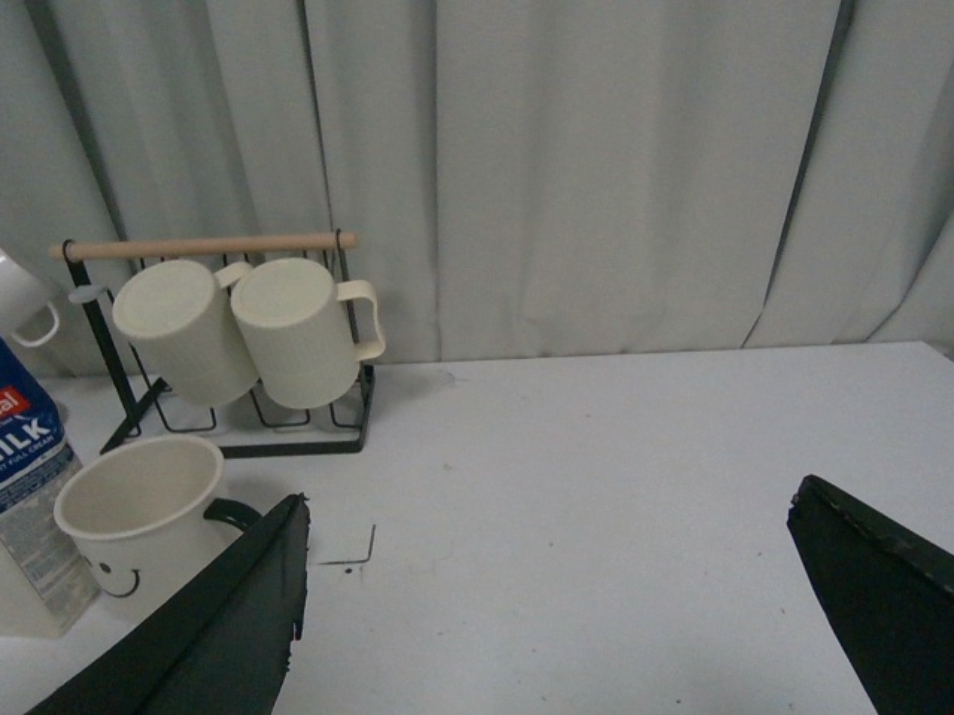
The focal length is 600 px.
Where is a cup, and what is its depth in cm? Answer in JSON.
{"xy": [170, 312], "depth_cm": 41.9}
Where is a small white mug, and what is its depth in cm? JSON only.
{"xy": [286, 304], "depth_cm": 42.4}
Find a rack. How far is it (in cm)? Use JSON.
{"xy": [349, 432], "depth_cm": 54.2}
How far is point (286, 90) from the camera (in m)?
0.465
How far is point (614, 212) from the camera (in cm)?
54.9
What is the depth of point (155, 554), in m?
0.334
